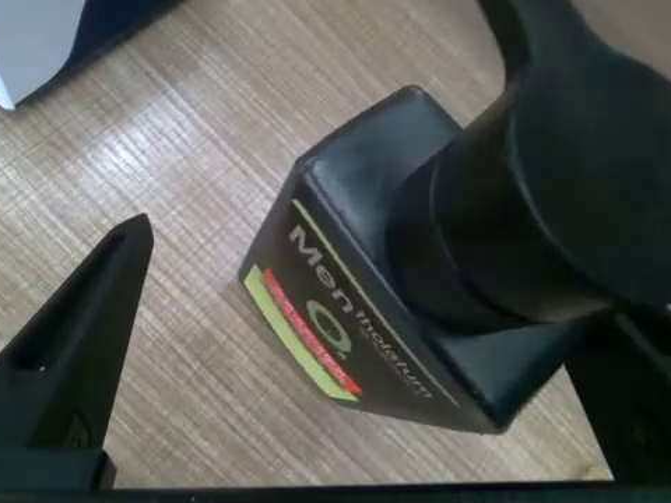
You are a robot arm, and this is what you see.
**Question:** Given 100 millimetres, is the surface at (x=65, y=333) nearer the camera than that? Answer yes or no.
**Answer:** yes

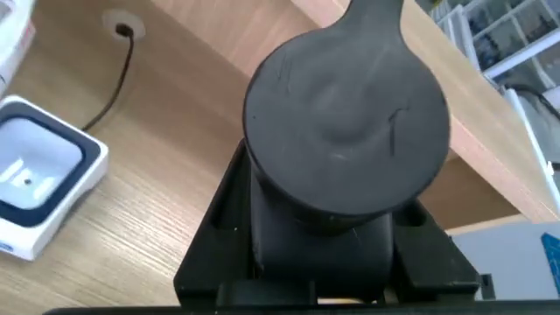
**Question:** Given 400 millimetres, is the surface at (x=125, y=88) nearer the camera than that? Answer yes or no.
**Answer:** yes

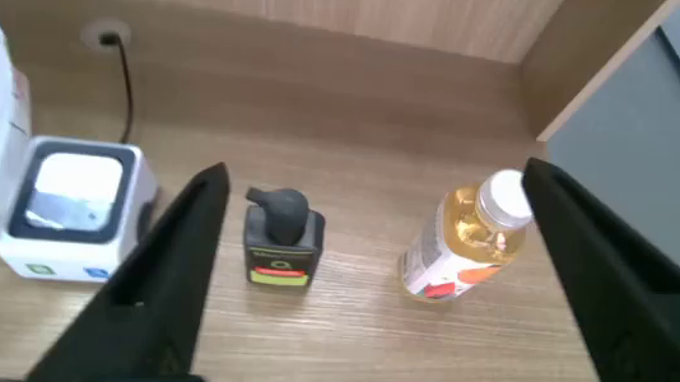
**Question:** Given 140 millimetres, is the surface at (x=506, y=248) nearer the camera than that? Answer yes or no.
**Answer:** no

